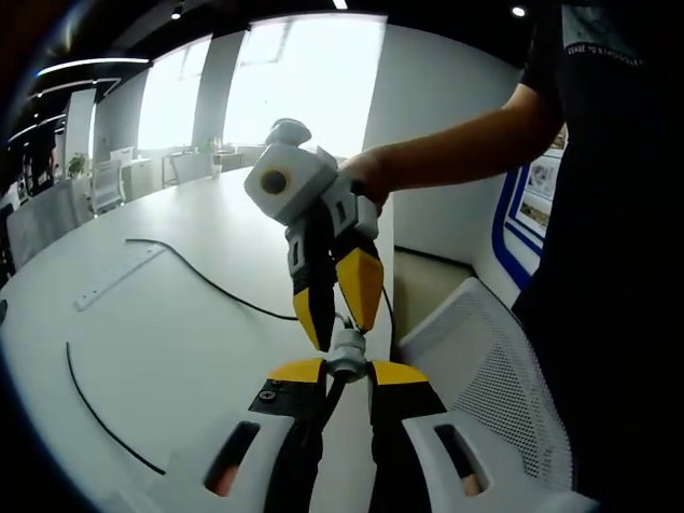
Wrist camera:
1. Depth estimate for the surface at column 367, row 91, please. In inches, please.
77.0 inches
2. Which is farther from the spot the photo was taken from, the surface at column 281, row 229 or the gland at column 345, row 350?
the surface at column 281, row 229
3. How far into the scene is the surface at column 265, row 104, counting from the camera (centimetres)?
225.7 centimetres
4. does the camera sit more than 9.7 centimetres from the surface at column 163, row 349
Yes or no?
yes
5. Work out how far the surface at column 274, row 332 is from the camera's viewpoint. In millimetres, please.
334 millimetres
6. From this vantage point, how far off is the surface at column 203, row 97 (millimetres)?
2288 millimetres
